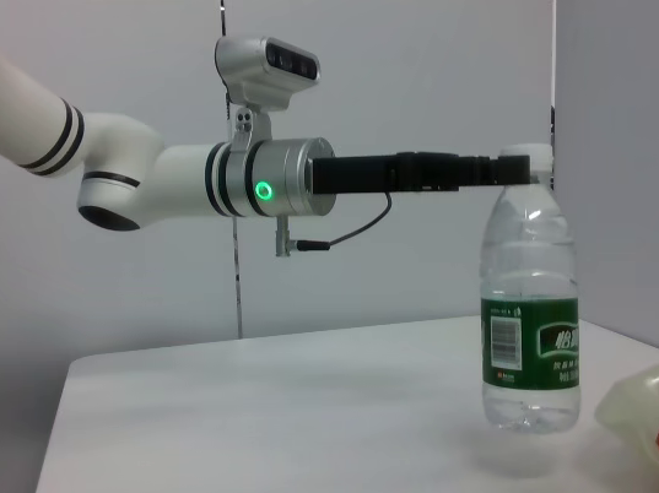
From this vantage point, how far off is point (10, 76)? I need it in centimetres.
50.0 cm
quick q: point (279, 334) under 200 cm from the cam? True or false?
True
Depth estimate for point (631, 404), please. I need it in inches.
20.0 in
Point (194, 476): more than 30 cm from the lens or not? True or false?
True
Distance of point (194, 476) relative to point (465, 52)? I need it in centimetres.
61.3 cm
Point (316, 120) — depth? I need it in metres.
0.882 m
